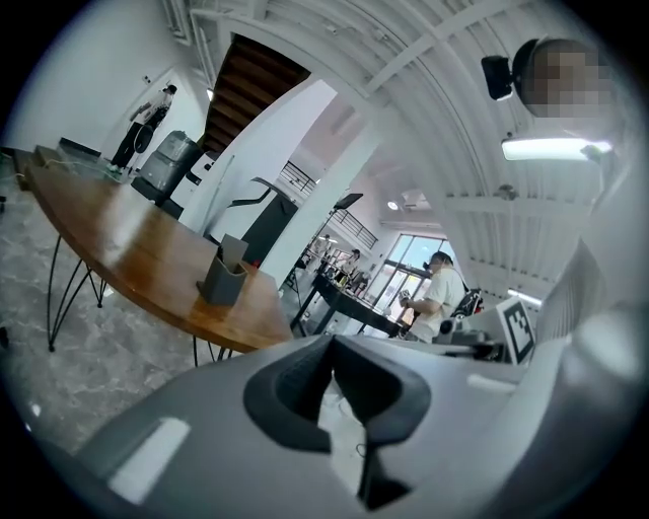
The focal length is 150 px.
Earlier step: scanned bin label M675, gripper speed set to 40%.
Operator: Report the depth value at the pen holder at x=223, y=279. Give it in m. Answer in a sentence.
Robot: It's 0.32 m away.
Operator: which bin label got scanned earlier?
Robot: Bin label M675
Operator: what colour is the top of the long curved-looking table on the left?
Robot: The tabletop is a warm brown.
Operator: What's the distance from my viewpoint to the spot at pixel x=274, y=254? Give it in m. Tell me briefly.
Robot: Estimated at 1.15 m.
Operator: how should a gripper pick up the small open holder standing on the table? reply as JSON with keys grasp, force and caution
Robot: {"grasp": "pinch one upright wall near the top edge", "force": "light to moderate", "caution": "keep it upright in case there is something inside"}
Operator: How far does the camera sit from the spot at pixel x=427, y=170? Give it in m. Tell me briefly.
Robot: Roughly 1.64 m from the viewpoint.
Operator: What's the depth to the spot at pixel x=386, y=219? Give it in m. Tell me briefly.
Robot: Depth: 7.68 m.
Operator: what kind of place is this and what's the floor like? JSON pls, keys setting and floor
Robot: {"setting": "indoor open workspace with high white ceilings", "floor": "grey, marbled-looking"}
